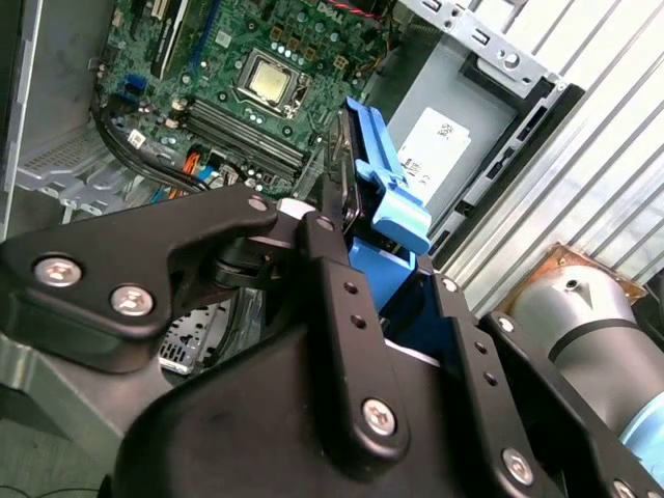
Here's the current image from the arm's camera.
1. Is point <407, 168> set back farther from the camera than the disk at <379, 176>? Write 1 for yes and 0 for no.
1
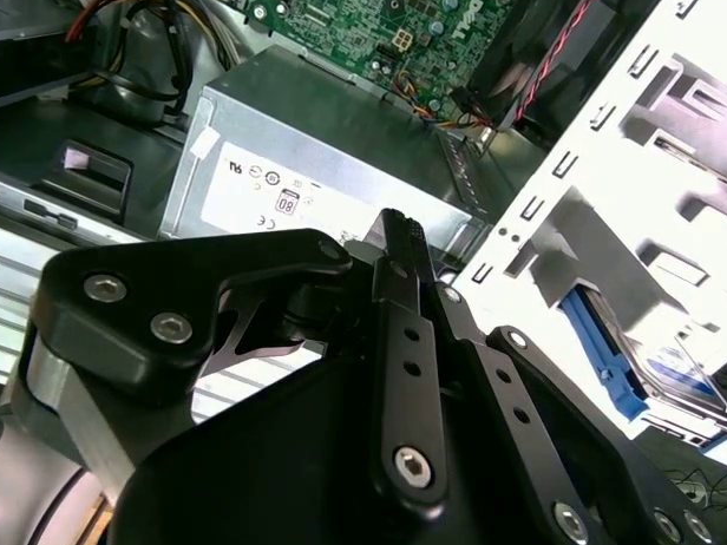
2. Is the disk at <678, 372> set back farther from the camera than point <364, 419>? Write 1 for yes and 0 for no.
1
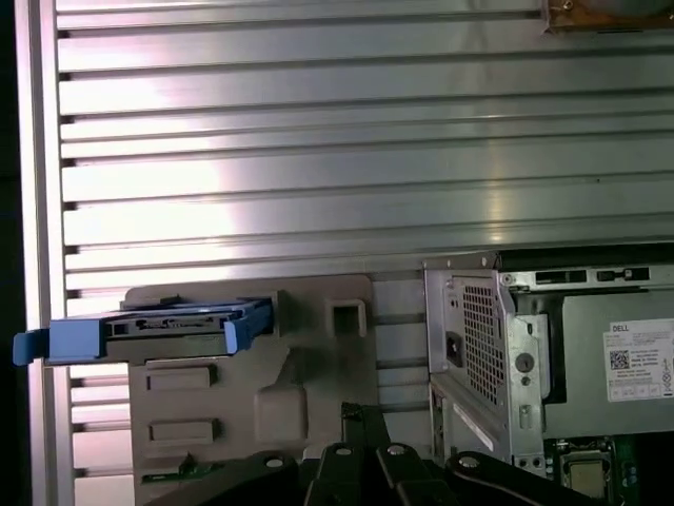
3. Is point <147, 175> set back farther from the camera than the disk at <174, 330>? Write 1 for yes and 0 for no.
1
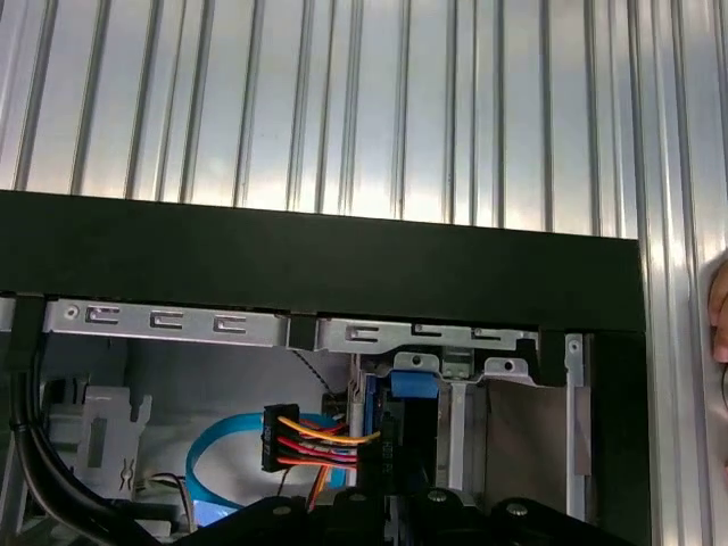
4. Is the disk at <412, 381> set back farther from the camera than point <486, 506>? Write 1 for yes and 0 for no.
0
